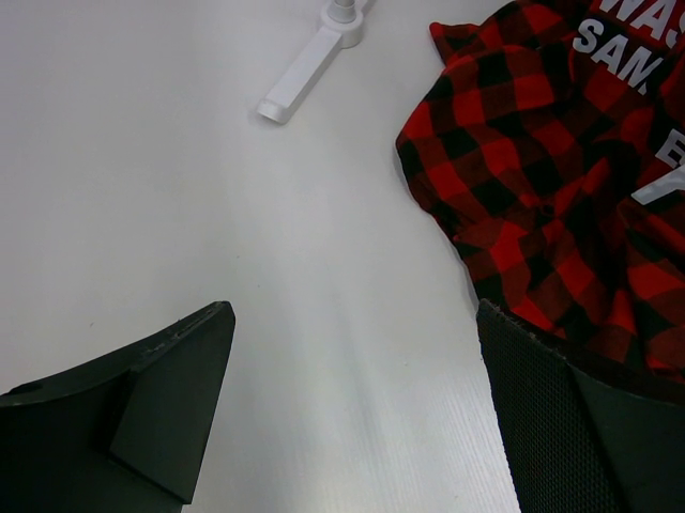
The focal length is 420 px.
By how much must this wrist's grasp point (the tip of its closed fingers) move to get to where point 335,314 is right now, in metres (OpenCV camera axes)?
(-0.013, 0.035, 0.243)

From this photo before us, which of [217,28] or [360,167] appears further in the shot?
[217,28]

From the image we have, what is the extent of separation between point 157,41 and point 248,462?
18.96 inches

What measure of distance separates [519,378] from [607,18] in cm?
52.1

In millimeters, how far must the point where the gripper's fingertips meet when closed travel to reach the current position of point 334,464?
245

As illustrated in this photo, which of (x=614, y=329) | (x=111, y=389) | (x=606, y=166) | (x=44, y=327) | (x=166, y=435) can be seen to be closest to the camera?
(x=111, y=389)

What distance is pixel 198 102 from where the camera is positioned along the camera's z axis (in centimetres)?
47.0

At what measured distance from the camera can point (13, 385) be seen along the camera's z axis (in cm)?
33.5

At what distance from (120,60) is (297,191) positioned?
10.57 inches

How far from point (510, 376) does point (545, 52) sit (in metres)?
0.519

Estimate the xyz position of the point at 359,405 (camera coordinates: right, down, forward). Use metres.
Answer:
(0.010, 0.129, 0.362)

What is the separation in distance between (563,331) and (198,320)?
0.389 metres

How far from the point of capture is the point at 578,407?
8.0cm

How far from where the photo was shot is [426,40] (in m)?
0.558

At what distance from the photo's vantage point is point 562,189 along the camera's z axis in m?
0.481

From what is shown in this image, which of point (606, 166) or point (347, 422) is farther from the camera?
point (606, 166)

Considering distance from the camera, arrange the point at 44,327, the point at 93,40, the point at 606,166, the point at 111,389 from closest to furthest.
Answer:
the point at 111,389 < the point at 44,327 < the point at 606,166 < the point at 93,40

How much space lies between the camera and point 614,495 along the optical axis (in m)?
0.071

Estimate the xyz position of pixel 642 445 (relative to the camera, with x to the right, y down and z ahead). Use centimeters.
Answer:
(4.4, 2.8, 6.2)

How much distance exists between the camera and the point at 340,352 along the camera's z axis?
0.379 m

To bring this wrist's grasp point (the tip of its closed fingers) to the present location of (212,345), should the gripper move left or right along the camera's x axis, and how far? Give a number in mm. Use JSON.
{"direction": "left", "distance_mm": 43}

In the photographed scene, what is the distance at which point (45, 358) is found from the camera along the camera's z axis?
0.345 meters

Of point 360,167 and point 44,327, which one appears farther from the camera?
point 360,167

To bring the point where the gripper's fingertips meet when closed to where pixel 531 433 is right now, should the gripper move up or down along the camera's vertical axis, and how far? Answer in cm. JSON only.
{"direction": "down", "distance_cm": 2.4}

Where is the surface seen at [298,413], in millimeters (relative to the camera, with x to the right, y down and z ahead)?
(-42, 132, 354)

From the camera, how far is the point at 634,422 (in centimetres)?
6.4

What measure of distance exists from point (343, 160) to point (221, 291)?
193mm
